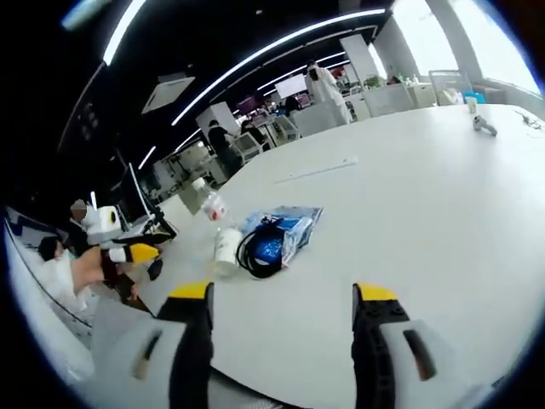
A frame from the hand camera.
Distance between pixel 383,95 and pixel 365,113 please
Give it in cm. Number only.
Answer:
158.2
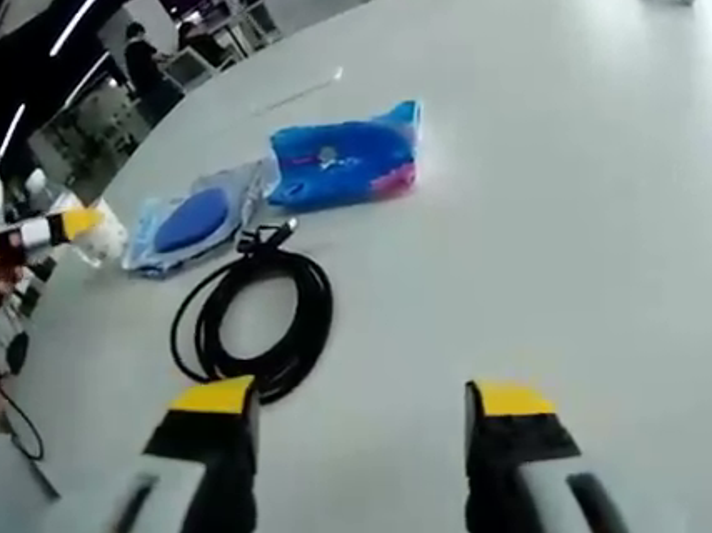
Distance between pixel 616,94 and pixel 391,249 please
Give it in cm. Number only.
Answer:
22.6
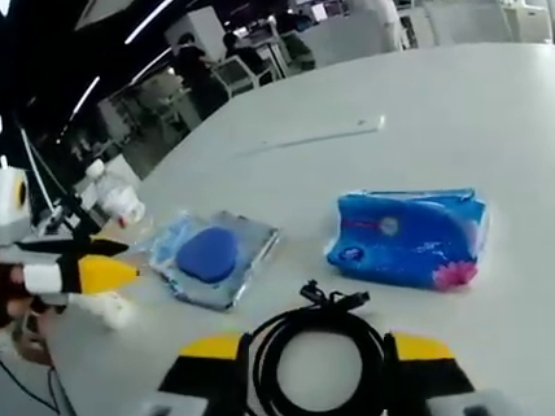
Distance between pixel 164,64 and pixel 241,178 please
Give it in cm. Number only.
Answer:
610.9
